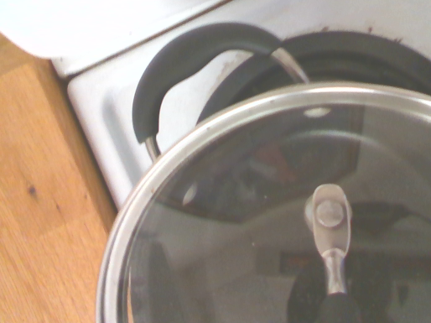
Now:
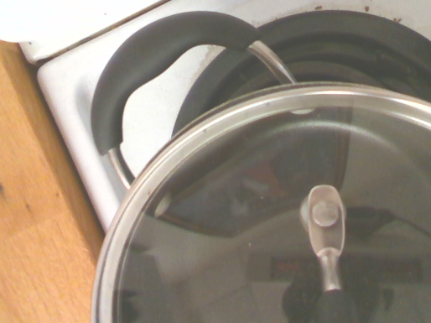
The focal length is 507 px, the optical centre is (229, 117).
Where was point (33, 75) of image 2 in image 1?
[63, 88]
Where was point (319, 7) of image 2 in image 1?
[326, 28]
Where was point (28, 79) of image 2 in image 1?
[59, 92]
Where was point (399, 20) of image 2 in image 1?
[400, 40]
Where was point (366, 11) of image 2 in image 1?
[370, 32]
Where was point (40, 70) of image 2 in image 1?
[70, 84]
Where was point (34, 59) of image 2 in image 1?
[65, 74]
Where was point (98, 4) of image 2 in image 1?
[125, 24]
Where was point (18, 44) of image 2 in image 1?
[50, 61]
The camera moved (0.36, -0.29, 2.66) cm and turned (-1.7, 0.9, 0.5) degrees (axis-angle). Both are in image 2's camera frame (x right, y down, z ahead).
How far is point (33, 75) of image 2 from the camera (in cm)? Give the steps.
Match in image 1: (63, 88)
Lens distortion: small
Without the rotation = (63, 88) rotated by (1.7, -0.9, -0.5) degrees = (53, 74)
Shift in x = 53 - 33 = 20 px
Pixels from centre = 53 - 229 = -176 px
Depth = (focal length · move right - pixels from centre · move ahead) / shift = (507 · 0.36 - (-176) · 2.66) / 20 = (182.52 - (-468.16)) / 20 = 650.68 / 20 = 32.5 cm
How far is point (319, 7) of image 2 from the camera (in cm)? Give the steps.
Match in image 1: (326, 28)
Lens distortion: small
Without the rotation = (326, 28) rotated by (1.7, -0.9, -0.5) degrees = (317, 12)
Shift in y = 12 - 7 = 5 px, too small to triangulate
Depth by eye ≈ 29.6 cm
